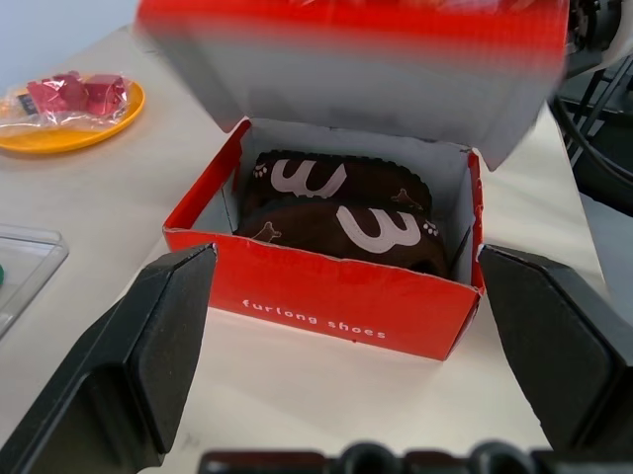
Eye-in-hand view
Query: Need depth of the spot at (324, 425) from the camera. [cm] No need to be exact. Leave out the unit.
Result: 24
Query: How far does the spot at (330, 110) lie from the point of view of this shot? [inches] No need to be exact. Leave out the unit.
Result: 11
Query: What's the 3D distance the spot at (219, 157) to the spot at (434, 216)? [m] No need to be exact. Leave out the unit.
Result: 0.18
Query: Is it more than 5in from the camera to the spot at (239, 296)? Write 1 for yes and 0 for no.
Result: 1
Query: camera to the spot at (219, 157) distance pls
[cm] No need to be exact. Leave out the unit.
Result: 29
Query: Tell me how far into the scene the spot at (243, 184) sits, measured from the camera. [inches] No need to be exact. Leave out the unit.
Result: 13
